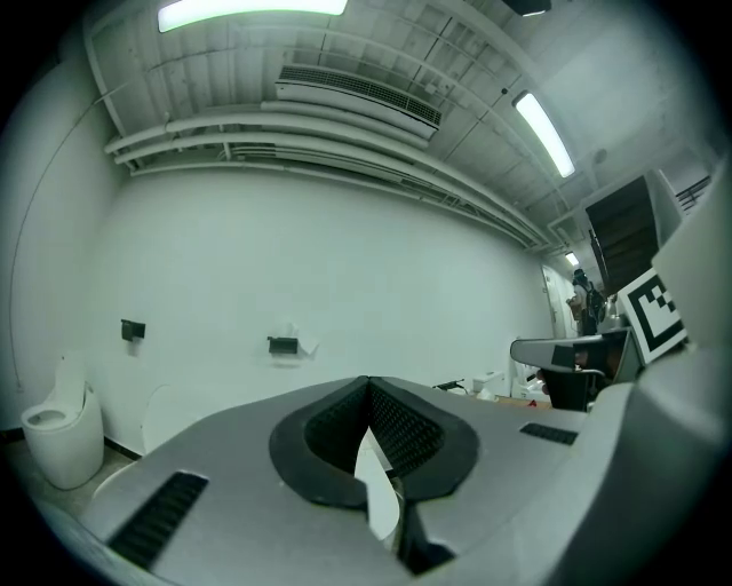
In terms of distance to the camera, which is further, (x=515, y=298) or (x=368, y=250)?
(x=515, y=298)

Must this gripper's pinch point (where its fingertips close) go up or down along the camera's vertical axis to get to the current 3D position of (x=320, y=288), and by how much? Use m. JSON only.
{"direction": "up", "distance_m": 0.077}

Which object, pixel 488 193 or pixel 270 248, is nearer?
pixel 270 248

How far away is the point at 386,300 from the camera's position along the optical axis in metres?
1.31

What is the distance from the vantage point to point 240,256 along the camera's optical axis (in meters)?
1.03

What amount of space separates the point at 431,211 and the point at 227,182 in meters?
2.10

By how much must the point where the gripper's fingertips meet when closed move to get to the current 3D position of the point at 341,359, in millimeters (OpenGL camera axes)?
(-179, -389, -970)

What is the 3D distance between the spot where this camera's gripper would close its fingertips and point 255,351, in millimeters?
1107

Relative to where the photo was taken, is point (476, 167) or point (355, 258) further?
point (476, 167)

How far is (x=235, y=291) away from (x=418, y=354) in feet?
4.53

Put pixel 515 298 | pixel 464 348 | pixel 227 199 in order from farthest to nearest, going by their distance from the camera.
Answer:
pixel 515 298, pixel 464 348, pixel 227 199

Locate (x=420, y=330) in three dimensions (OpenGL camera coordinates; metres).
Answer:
(0.423, -0.304, -1.339)

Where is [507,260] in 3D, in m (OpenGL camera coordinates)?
(2.126, 0.488, -2.199)

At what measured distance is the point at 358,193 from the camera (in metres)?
1.52

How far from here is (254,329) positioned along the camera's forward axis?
37.45 inches

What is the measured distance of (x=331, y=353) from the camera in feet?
3.52

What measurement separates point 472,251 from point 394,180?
124.4 centimetres

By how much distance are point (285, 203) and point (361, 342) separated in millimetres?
1252

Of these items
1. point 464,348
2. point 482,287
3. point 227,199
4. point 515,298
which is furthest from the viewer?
point 515,298

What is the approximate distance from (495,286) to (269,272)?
2.41 metres

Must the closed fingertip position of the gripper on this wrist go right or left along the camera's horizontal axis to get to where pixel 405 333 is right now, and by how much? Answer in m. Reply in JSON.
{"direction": "right", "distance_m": 0.281}

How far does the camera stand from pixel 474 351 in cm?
147.9

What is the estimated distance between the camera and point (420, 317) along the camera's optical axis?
1.37m

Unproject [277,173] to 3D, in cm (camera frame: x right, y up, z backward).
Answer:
(-82.7, 109.2, -129.8)

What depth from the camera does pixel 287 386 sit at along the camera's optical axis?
0.93m

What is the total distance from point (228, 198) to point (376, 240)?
51.65 inches

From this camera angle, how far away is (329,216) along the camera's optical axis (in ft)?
4.42
